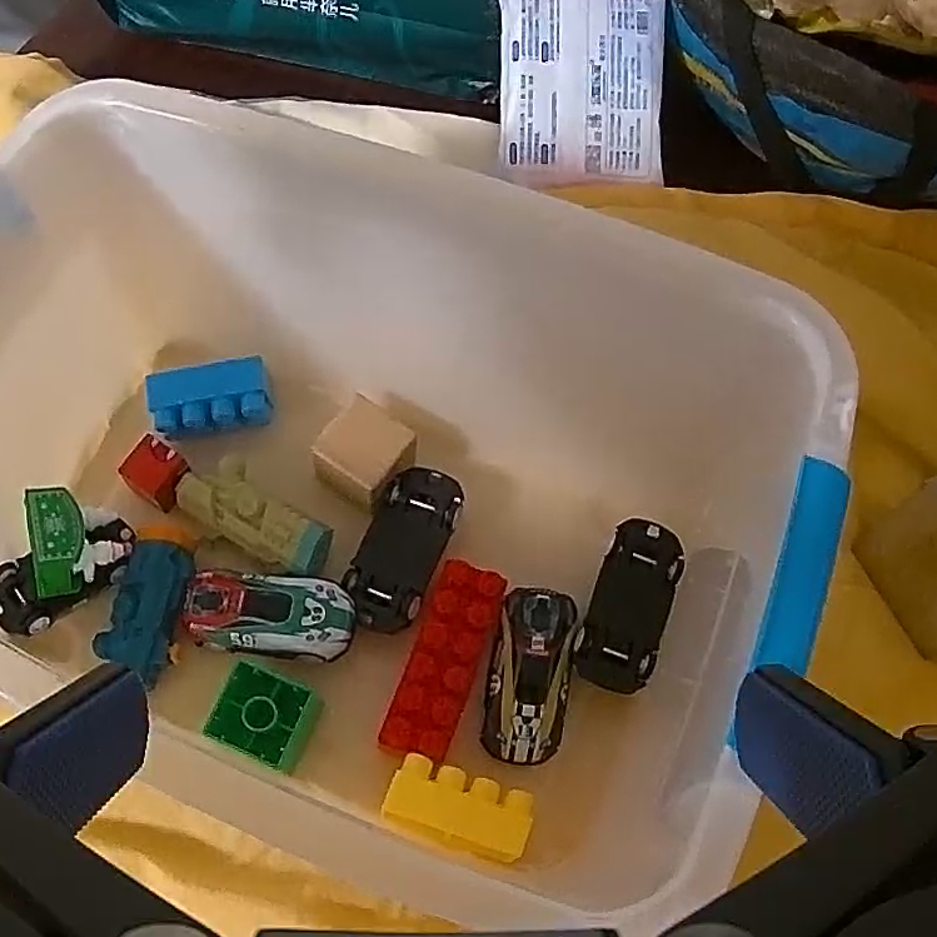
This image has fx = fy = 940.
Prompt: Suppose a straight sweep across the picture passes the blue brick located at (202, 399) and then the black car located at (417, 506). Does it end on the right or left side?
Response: right

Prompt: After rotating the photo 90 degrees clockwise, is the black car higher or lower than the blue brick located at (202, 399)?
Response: lower

